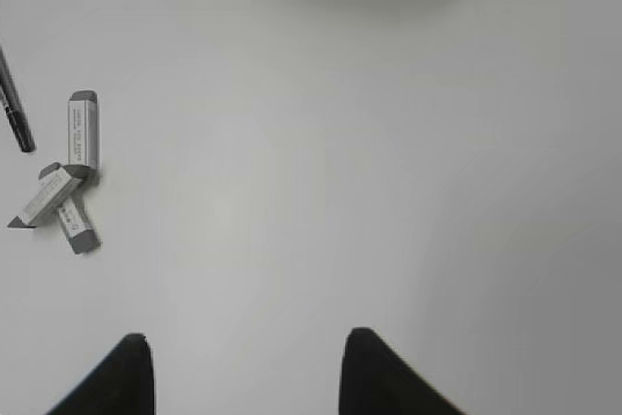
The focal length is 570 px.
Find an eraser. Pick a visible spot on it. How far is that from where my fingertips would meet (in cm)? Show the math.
Where the fingertips would meet: pixel (248, 376), depth ~ 12.1 cm
Eraser: pixel (59, 180), depth ~ 35.9 cm
Forward = object depth - fingertip depth = 35.9 - 12.1 = 23.8 cm
Right of the fingertips ~ -12.1 cm
Down from the fingertips ~ -7.4 cm
Distance = sqrt(forward**2 + right**2 + down**2) = sqrt(23.8**2 + (-12.1)**2 + (-7.4)**2) = 27.7 cm
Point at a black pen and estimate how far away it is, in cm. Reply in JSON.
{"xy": [15, 116], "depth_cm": 38.3}
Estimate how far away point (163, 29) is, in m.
0.370
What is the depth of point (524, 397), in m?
0.328
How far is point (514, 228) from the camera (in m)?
0.326
